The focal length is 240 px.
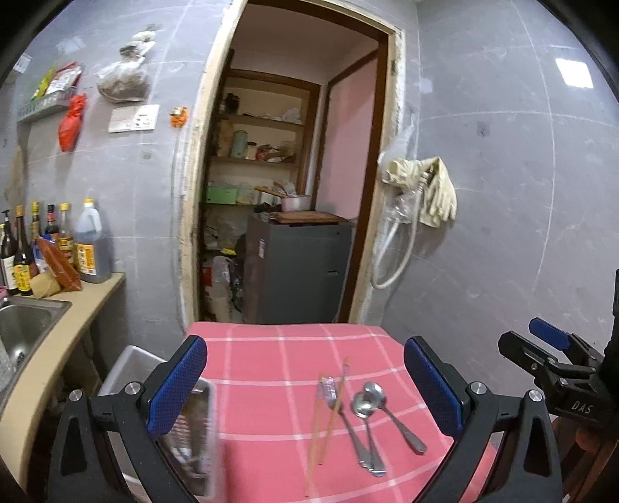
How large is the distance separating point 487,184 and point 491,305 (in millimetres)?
379

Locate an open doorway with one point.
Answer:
(294, 194)

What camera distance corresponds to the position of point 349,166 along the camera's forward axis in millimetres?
1414

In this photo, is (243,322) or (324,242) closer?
(324,242)

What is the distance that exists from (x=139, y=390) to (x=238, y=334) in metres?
0.409

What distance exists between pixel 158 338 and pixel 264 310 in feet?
2.095

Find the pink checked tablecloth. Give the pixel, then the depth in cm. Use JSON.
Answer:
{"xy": [271, 356], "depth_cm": 41.4}

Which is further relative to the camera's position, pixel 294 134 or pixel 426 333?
pixel 294 134

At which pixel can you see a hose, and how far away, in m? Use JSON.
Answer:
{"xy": [420, 193], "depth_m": 0.730}

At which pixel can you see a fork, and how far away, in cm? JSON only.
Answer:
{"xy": [344, 418], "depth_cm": 30.7}

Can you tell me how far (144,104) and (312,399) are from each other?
88.7 cm

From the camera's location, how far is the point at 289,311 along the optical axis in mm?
1356

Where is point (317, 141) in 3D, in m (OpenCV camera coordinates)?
(0.103, -1.085, 1.816)

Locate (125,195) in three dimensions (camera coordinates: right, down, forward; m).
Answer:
(-0.560, -0.230, 0.556)

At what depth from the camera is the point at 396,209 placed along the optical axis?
78.2cm

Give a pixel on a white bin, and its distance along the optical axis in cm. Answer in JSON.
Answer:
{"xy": [128, 372], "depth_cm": 13.9}

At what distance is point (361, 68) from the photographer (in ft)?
3.818

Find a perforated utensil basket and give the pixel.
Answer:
(195,433)

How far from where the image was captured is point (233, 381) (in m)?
0.347

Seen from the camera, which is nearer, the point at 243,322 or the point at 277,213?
the point at 277,213

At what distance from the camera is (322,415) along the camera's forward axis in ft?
1.022

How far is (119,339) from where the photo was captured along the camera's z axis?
2.224 ft

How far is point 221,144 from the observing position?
1672mm
